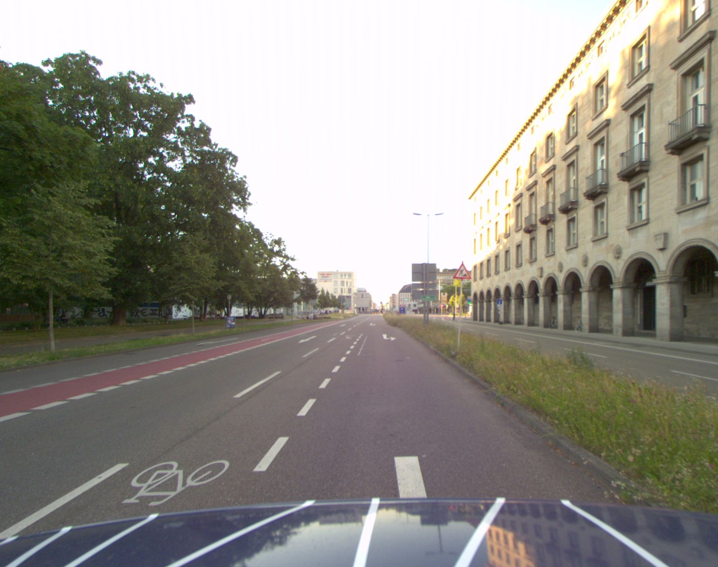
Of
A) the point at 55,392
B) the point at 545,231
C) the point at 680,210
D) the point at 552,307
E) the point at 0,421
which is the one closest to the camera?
the point at 0,421

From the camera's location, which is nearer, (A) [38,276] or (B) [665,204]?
(A) [38,276]

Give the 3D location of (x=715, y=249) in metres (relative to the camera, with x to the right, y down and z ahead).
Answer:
(15.52, -1.42, 15.49)

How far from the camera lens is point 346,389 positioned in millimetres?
7794

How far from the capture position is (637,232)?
20594mm

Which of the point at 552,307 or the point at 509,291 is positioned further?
the point at 509,291

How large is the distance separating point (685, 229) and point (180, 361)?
75.8 feet

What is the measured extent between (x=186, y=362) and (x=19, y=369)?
4.56m

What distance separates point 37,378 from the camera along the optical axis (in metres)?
10.7

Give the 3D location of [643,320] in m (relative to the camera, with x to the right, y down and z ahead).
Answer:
(19.37, 2.53, 24.03)

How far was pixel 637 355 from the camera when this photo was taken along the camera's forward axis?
552 inches

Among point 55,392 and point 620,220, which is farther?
point 620,220

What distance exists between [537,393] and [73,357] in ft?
51.6

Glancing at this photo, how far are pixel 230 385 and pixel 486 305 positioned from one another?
4678 centimetres

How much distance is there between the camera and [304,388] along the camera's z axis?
801 centimetres

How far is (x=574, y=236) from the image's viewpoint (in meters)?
28.3

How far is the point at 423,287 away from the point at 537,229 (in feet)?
45.3

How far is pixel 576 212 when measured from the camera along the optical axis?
90.4 feet

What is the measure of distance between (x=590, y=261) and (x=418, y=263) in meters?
12.1

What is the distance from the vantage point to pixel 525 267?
37195mm

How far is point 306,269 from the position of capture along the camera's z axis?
208ft

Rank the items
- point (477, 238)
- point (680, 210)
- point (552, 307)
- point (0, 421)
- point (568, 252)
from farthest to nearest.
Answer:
1. point (477, 238)
2. point (552, 307)
3. point (568, 252)
4. point (680, 210)
5. point (0, 421)

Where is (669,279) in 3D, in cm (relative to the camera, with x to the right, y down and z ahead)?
(1570, -18, 1797)
